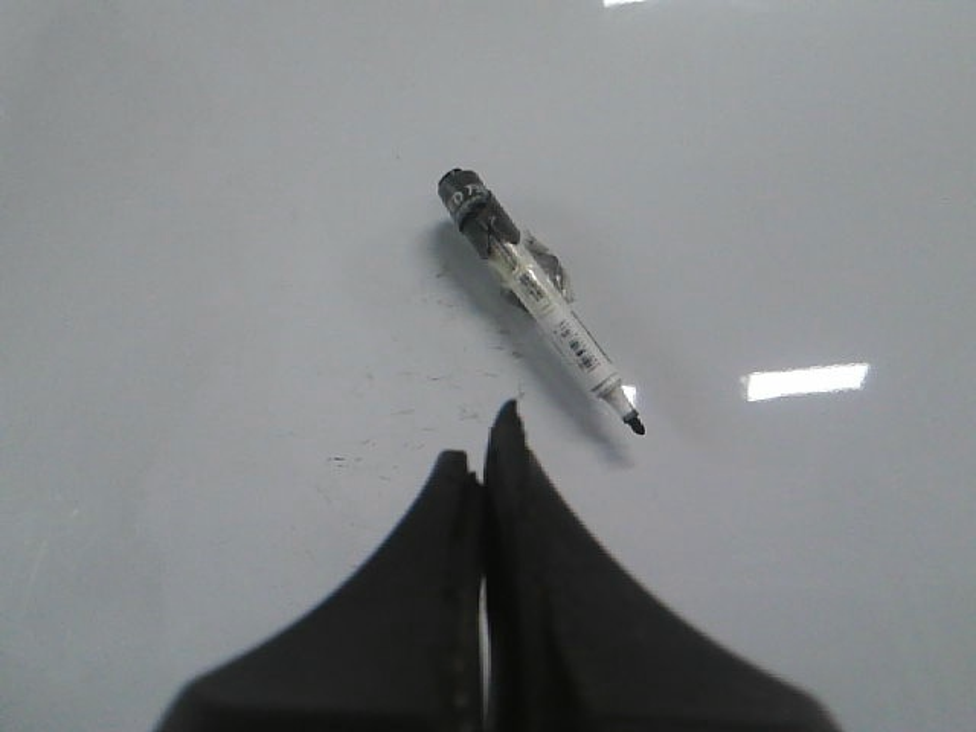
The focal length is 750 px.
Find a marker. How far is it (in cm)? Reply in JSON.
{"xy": [537, 299], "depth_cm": 31.4}
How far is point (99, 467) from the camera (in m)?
0.34
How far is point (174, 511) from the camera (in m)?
0.34
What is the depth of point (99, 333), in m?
0.36
